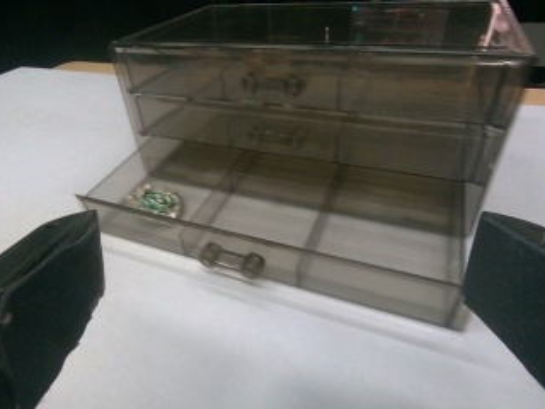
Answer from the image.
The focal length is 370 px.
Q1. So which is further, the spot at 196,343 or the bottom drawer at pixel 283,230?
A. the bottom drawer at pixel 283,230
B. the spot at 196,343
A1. A

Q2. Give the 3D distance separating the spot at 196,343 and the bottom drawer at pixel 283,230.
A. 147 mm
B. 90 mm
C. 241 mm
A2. B

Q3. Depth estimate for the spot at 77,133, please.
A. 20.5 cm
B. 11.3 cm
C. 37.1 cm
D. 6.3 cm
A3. C

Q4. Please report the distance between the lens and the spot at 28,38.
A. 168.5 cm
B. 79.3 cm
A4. B

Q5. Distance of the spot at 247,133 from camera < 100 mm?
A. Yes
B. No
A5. B

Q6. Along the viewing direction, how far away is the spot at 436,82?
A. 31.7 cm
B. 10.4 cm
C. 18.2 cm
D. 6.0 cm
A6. C

